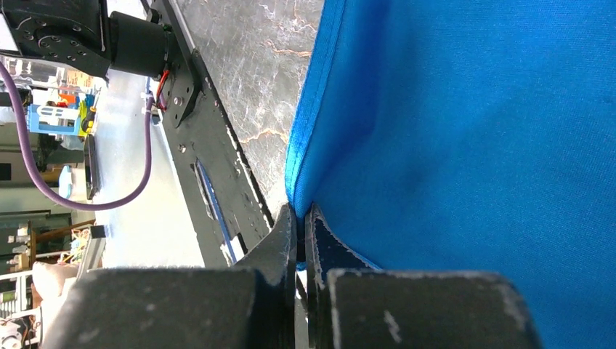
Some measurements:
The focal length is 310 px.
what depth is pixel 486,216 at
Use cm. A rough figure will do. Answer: about 13 cm
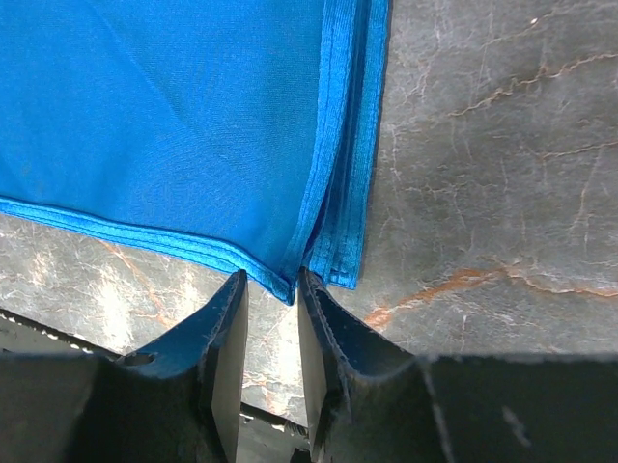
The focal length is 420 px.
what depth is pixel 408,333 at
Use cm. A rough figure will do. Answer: about 17 cm
